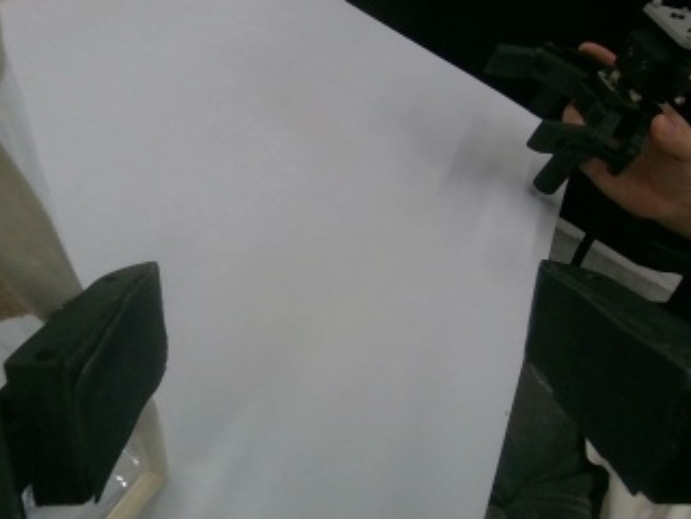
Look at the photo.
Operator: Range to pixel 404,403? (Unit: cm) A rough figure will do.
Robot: Approximately 29 centimeters.
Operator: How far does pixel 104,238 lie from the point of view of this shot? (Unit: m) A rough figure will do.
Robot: Approximately 0.27 meters.
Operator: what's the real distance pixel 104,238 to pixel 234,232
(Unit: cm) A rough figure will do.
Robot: Approximately 8 centimeters.
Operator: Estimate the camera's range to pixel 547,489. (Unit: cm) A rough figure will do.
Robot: Approximately 44 centimeters.
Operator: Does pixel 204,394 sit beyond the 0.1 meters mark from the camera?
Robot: Yes.
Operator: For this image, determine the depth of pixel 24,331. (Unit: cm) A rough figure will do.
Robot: Approximately 22 centimeters.
